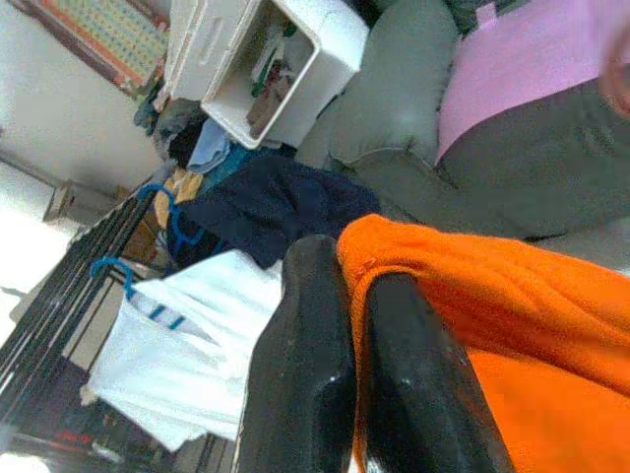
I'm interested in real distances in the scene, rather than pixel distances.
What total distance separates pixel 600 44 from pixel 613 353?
72.7 cm

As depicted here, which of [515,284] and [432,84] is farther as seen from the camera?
[432,84]

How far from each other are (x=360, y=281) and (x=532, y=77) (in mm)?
756

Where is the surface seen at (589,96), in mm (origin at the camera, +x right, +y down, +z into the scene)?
(424, -217, 614)

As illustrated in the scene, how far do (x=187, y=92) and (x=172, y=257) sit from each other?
0.555 meters

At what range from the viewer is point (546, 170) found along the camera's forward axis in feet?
2.438

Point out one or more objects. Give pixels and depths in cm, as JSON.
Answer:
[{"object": "orange cloth", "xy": [492, 326], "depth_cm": 8.8}]

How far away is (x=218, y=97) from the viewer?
1.163 meters

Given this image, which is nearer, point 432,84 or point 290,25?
point 432,84

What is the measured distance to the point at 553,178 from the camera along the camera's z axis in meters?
0.756

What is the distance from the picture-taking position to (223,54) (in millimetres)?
1043

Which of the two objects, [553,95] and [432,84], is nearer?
[553,95]

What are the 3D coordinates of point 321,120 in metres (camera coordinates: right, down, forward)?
(0.011, -0.316, 1.098)

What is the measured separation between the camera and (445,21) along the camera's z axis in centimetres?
105.3

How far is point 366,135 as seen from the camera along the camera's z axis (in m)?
0.855

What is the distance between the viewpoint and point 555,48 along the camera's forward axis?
68.4cm

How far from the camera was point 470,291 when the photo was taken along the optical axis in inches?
3.14
